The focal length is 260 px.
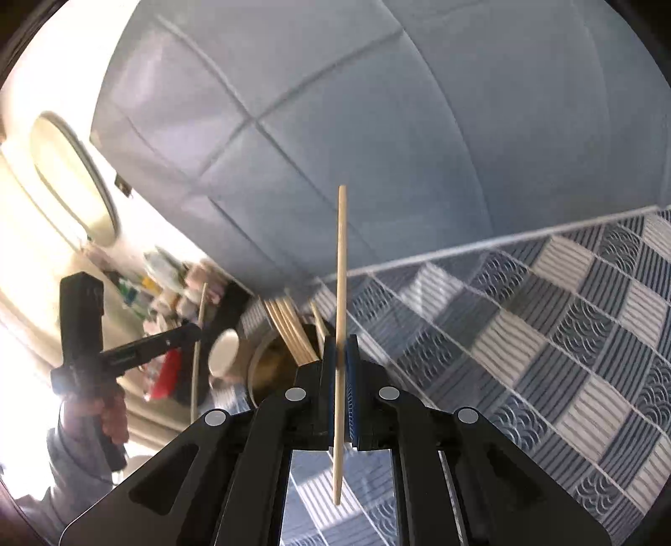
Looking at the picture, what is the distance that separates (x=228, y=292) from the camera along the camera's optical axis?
2.108ft

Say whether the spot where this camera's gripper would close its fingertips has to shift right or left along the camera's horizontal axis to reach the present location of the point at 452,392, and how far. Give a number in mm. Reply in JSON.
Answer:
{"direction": "right", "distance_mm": 138}

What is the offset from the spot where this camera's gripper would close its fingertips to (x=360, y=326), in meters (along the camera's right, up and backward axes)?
(0.041, -0.040, -0.278)

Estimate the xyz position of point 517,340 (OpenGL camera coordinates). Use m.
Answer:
(0.219, -0.073, -0.246)

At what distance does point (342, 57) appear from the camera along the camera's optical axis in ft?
0.62

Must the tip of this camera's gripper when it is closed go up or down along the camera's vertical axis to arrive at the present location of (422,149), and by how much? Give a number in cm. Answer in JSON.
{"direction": "up", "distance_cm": 18.6}

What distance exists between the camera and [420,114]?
0.22 meters

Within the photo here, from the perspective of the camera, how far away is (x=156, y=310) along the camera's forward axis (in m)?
0.79

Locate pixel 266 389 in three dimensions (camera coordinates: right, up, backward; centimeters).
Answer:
(-6.8, -10.9, -23.2)

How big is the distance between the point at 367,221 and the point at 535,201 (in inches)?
9.92

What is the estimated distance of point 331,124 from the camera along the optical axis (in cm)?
26.1

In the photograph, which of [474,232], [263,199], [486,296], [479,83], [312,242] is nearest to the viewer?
[479,83]

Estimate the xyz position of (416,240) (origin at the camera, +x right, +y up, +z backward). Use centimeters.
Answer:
(12.6, 6.0, -38.4)

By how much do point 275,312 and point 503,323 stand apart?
0.888ft

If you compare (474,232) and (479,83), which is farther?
(474,232)

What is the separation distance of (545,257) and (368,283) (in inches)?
11.92

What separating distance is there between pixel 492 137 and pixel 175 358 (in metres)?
0.73

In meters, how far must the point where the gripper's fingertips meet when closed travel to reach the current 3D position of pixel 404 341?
0.24

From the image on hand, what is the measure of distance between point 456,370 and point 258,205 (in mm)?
382

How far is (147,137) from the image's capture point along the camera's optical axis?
314mm

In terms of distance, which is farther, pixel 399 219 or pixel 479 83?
pixel 399 219

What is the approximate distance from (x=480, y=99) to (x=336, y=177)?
0.21m

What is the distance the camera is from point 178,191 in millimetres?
418

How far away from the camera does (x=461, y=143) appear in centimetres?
23.5

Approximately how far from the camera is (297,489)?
27.5 centimetres

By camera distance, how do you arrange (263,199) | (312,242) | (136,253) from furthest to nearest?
1. (136,253)
2. (312,242)
3. (263,199)

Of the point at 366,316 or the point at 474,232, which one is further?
the point at 366,316
